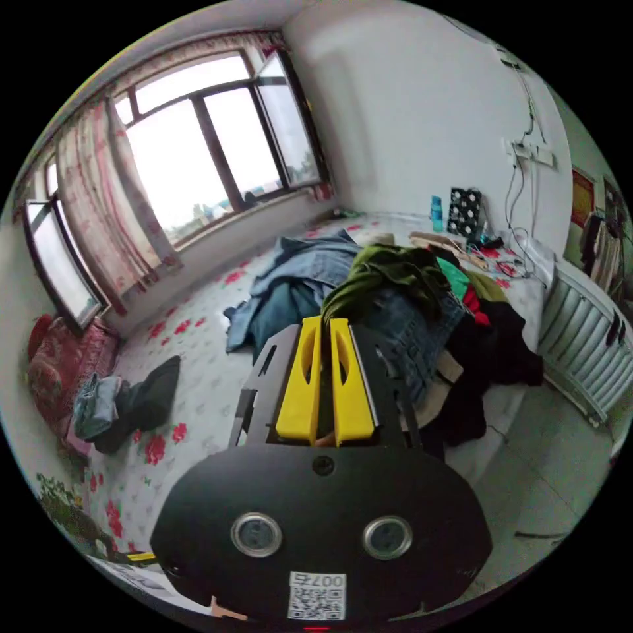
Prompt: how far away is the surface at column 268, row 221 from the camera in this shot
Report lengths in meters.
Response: Depth: 1.95 meters.

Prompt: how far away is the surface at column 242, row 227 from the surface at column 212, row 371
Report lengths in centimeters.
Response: Roughly 169 centimeters in a straight line.

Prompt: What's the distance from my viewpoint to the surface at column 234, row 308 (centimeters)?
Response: Close to 119 centimeters.

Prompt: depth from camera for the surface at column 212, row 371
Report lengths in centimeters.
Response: Approximately 86 centimeters.

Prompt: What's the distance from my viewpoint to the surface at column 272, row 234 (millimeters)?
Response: It's about 2064 millimeters away.

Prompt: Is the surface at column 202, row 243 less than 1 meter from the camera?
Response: no

